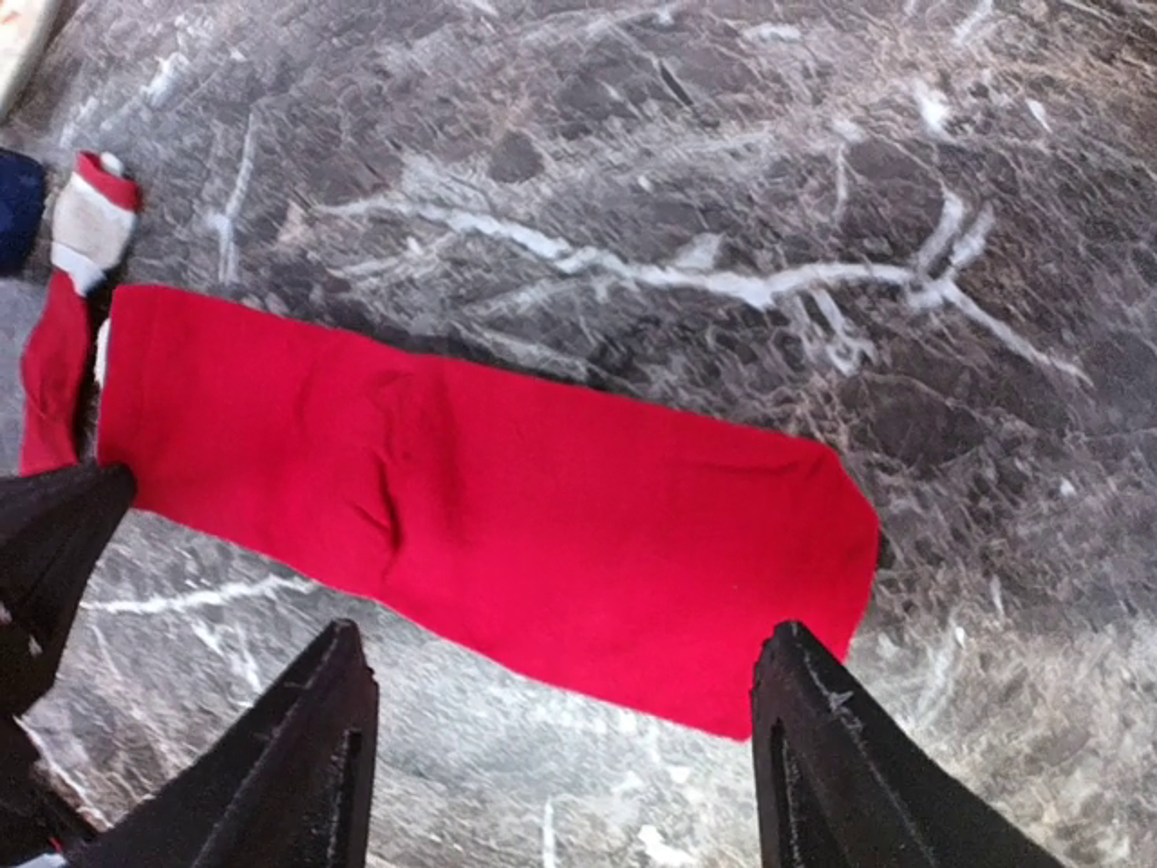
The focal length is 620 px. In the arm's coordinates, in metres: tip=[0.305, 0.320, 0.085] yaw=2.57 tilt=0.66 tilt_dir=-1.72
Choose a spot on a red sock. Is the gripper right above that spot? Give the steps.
Red sock: pixel (617, 547)
Where the gripper would land: (659, 556)
Error right in the image ≈ -0.011 m
Error up in the image ≈ 0.002 m
Image right, in the arm's axes = (cos(yaw), sin(yaw)) = (cos(2.57), sin(2.57)) = (-0.841, 0.541)
Image up, in the arm's axes = (-sin(yaw), cos(yaw)) = (-0.541, -0.841)
Move = error right * image right + error up * image up = -0.011 * (-0.841, 0.541) + 0.002 * (-0.541, -0.841) = (0.008, -0.008) m
New position = tip + move = (0.305, 0.320) + (0.008, -0.008) = (0.313, 0.312) m
Length of the move = sqrt(0.008^2 + (-0.008)^2) = 0.011 m
Lined up (within 0.02 m)? 0.011 < 0.02, so yes
